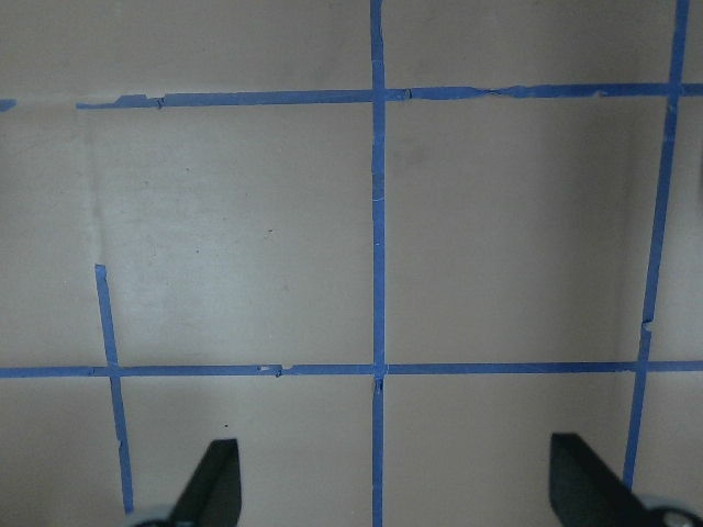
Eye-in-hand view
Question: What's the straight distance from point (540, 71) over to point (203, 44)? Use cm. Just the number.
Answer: 27.0

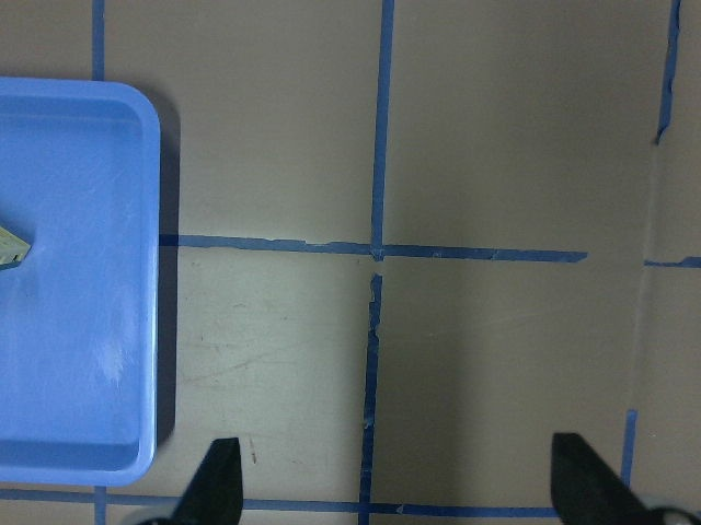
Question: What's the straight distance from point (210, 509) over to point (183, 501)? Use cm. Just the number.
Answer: 0.7

